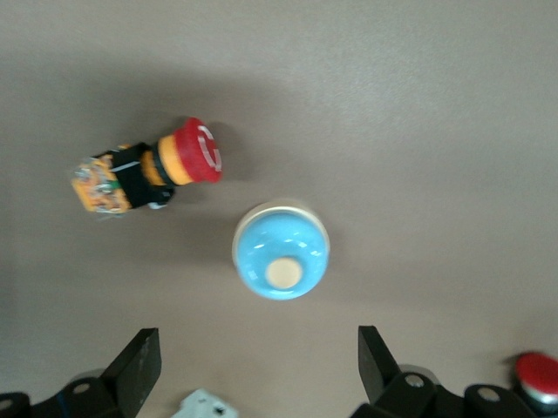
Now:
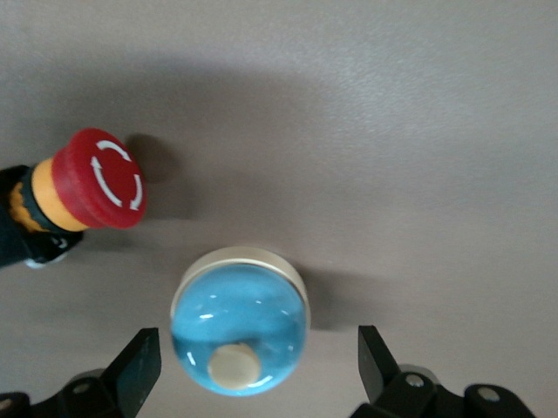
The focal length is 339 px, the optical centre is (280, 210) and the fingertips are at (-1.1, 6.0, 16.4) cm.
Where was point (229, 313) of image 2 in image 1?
[280, 239]
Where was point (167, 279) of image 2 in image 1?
[229, 223]
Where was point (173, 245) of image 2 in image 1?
[234, 199]
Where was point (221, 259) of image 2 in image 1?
[271, 207]
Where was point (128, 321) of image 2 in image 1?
[199, 253]
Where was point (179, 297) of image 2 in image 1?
[241, 232]
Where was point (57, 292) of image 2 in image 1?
[152, 232]
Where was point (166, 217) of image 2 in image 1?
[231, 179]
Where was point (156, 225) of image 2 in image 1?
[223, 185]
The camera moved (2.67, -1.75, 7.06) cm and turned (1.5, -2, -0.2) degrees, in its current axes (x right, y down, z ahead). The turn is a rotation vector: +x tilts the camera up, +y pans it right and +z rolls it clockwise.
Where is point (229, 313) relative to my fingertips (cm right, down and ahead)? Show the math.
In image 1: (280, 239)
Lens distortion: small
Corrected for the turn = (280, 239) rotated by (-1.5, 2, 0.2) degrees = (292, 248)
Disparity in y = 248 - 313 = -65 px
Pixels from centre = 248 - 210 = 38 px
Depth = (focal length * move down - pixels from centre * move ahead) / disparity = (339 * (-1.75) - 38 * 7.06) / (-65) = (-593.25 - 268.28) / (-65) = -861.53 / (-65) = 13.3 cm
Right of the camera = (x - centre x) * depth / focal length = (229 - 280) * 13.3 / 339 = -2.0 cm
Down from the camera = (y - centre y) * depth / focal length = (313 - 210) * 13.3 / 339 = 4.0 cm
From the fingertips = (right, down, depth) - fingertips = (-2.0, 4.0, 13.3) - (-1.1, 6.0, 16.4) = (-0.9, -2.0, -3.1) cm
Is that point where the fingertips would close? no
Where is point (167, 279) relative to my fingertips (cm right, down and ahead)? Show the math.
In image 1: (229, 223)
Lens distortion: small
Corrected for the turn = (229, 223) rotated by (-1.5, 2, 0.2) degrees = (241, 232)
Disparity in x = 241 - 167 = 74 px
Pixels from centre = 241 - 280 = -39 px
Depth = (focal length * move right - pixels from centre * move ahead) / disparity = (339 * 2.67 - (-39) * 7.06) / 74 = (905.13 - (-275.34)) / 74 = 1180.47 / 74 = 16.0 cm
Right of the camera = (x - centre x) * depth / focal length = (167 - 280) * 16.0 / 339 = -5.3 cm
Down from the camera = (y - centre y) * depth / focal length = (279 - 210) * 16.0 / 339 = 3.3 cm
From the fingertips = (right, down, depth) - fingertips = (-5.3, 3.3, 16.0) - (-1.1, 6.0, 16.4) = (-4.2, -2.7, -0.4) cm
Is that point where the fingertips would close? no
